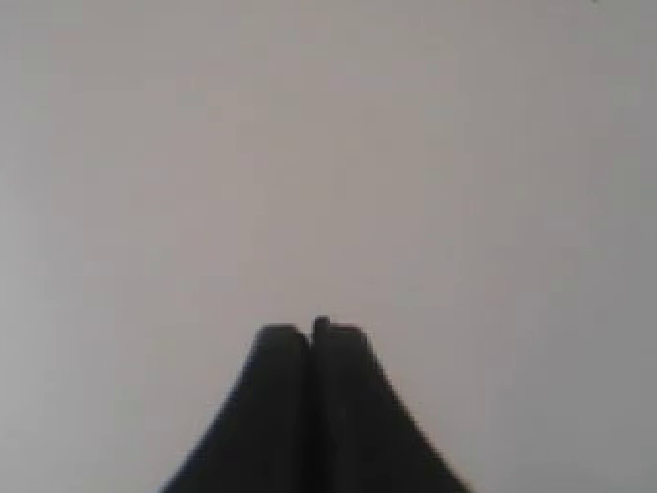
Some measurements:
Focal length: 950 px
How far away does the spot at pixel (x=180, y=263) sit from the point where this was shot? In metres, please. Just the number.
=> 0.299
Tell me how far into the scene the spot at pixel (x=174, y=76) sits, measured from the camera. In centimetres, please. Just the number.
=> 36.9
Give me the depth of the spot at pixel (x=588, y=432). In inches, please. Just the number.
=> 9.9
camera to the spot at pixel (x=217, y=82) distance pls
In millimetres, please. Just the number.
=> 365
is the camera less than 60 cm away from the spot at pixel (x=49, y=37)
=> Yes.
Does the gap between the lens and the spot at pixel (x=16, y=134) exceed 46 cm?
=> No.
